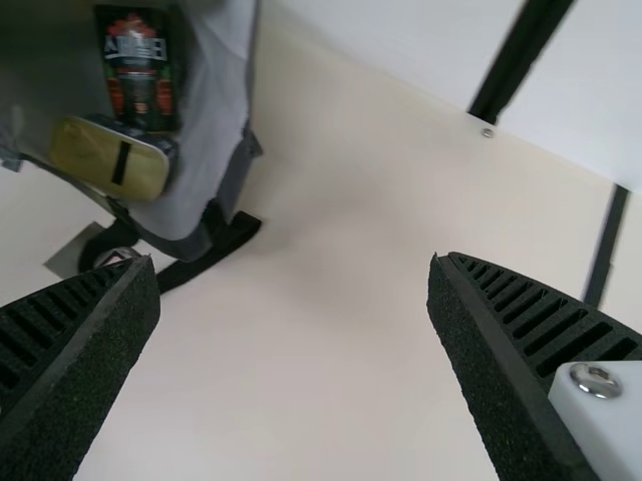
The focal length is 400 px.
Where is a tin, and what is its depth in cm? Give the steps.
Pixel: (110, 158)
Edge pixels: (52, 138), (170, 175)
Size in the image = sqrt((170 - 52)**2 + (175 - 138)**2) = 124 px
Actual size ~ 10.7 cm
Depth = focal length * actual size / size in the image = 400 * 10.7 / 124 = 34.5 cm
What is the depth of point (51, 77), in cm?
46.3
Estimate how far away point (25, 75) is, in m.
0.456
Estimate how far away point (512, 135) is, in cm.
49.0
